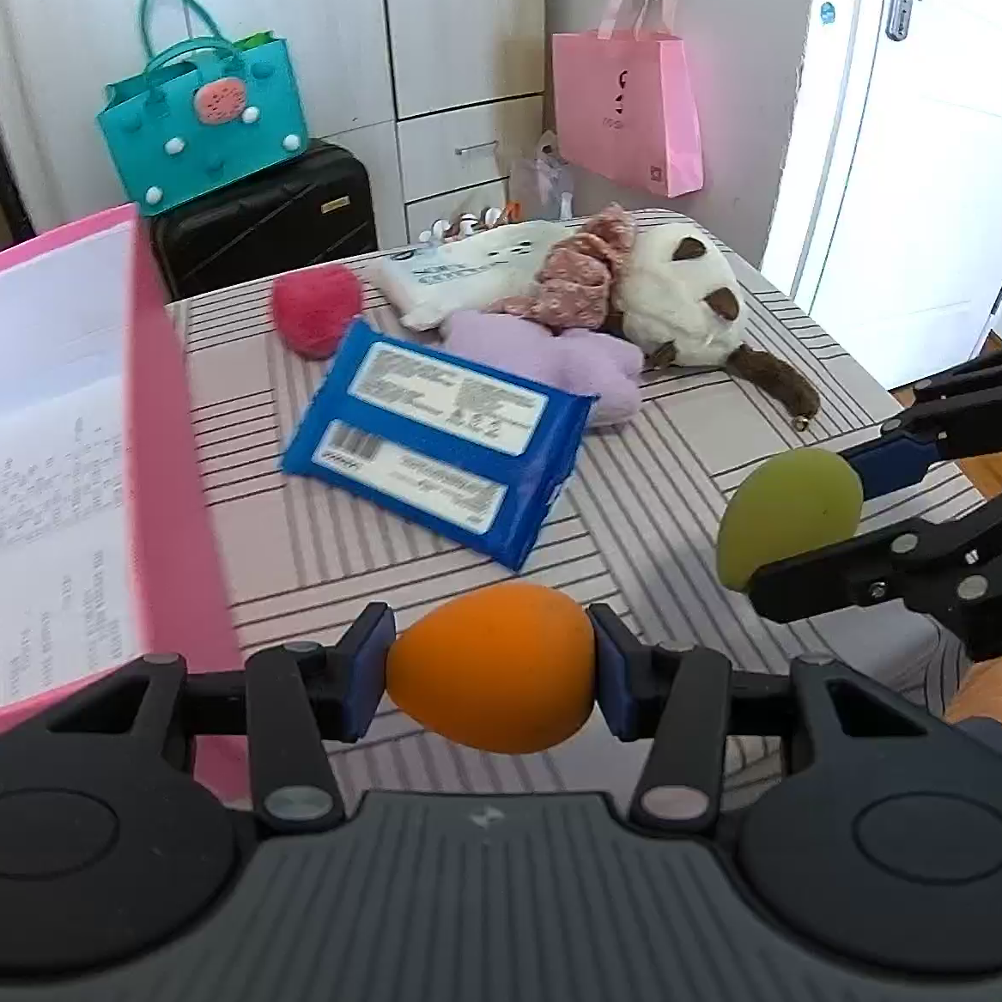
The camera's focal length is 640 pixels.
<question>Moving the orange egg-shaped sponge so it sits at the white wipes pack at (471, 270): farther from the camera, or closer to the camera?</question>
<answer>farther</answer>
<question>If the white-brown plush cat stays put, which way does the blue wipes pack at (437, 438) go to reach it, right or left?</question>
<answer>right</answer>
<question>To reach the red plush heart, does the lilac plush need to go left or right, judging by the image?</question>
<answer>left</answer>
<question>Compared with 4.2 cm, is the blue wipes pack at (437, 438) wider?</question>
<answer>yes</answer>
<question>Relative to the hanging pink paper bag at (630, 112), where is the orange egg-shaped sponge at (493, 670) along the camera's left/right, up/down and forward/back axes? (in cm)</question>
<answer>23.2 cm left, 61.1 cm down, 76.2 cm back</answer>
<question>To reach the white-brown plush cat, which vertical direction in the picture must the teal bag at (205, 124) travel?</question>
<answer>down</answer>
